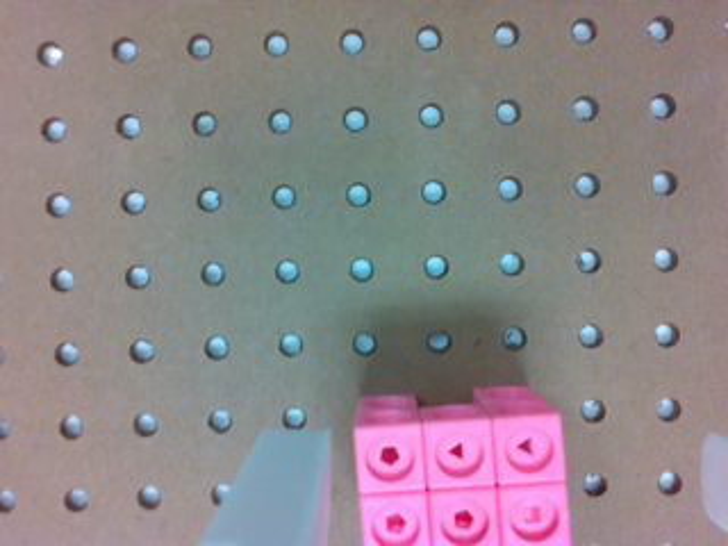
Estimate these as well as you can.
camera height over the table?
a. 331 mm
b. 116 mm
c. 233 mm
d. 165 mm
c. 233 mm
